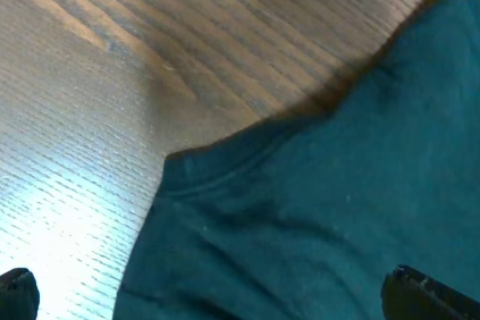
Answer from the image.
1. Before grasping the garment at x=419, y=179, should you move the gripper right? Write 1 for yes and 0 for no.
1
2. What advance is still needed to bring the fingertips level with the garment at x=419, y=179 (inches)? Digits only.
5.9
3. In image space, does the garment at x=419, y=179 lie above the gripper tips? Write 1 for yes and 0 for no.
1
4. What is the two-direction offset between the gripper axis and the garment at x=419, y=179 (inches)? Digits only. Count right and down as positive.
(5.7, 2.1)
